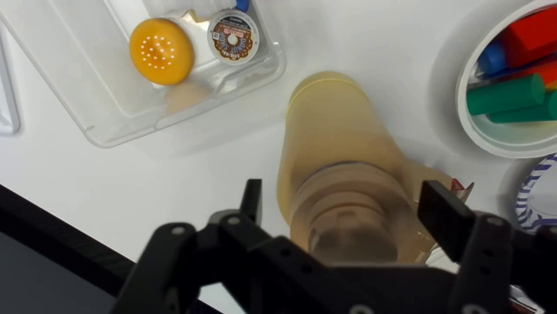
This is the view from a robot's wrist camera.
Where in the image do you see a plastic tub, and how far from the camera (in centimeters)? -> (82, 69), 31 cm
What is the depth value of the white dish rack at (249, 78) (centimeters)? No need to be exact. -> Not in frame.
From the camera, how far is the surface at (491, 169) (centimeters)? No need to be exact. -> 41 cm.
